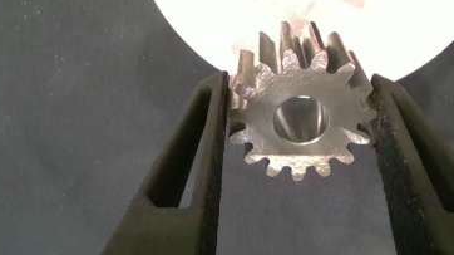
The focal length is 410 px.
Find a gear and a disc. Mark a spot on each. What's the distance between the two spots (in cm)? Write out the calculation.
Gear: pixel (284, 113), depth ≈ 11.7 cm
Disc: pixel (398, 11), depth ≈ 15.7 cm
Offset across the image ≈ 6.0 cm
Depth offset = 15.7 − 11.7 = 4.0 cm
Distance = √(offset across the image² + depth offset²) = √(6.0² + 4.0²) = 7.2 cm
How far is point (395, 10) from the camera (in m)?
0.157
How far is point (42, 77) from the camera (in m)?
0.168
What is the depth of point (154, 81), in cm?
17.0
